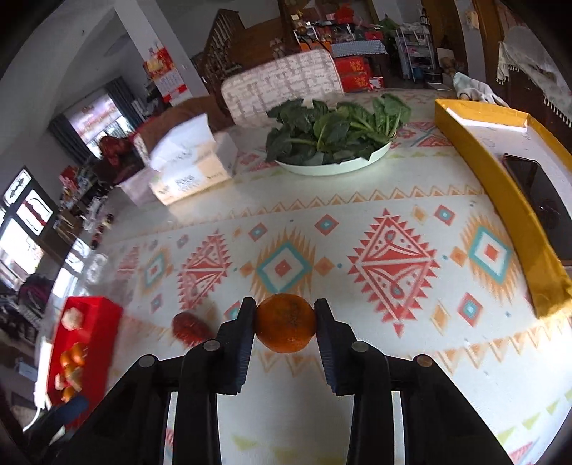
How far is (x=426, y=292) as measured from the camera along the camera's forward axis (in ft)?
0.418

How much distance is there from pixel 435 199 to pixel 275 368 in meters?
0.201

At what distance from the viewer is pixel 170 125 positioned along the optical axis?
27.63 inches

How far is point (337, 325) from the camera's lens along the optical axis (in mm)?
90

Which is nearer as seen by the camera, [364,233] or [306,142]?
[364,233]

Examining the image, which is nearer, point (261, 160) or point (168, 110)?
point (261, 160)

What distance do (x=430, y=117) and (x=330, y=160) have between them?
8.97 inches

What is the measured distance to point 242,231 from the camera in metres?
0.231

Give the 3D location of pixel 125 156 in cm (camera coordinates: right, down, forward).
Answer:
(-252.2, -144.6, 264.0)

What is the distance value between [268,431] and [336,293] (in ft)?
0.366

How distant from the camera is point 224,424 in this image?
4.62 inches

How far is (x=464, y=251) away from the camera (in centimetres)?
12.9

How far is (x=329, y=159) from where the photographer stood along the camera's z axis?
21.6 cm

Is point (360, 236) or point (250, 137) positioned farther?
point (250, 137)

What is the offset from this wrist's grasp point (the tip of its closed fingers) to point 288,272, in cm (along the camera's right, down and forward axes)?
(0.4, -1.6, 5.1)

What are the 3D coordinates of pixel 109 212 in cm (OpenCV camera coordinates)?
(-57.2, -11.4, 55.2)

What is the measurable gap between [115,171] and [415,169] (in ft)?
12.549

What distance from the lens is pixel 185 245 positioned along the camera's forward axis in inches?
10.08

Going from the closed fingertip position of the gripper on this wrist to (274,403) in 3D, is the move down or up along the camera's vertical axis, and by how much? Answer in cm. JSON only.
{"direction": "down", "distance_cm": 6.8}

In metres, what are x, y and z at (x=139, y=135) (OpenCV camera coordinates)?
(-0.643, -0.505, 0.742)

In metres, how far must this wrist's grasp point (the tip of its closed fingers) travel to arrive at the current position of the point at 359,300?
0.055

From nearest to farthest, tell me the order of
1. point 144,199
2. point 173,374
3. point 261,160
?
point 173,374
point 261,160
point 144,199

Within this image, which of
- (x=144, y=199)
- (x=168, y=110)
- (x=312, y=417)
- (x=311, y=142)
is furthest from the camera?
(x=168, y=110)

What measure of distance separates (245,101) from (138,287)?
687 mm

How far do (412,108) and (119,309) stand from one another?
0.564 m

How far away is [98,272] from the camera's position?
0.334 m

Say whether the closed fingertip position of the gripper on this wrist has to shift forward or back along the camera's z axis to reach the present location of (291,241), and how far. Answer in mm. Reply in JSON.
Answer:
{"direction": "forward", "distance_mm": 70}
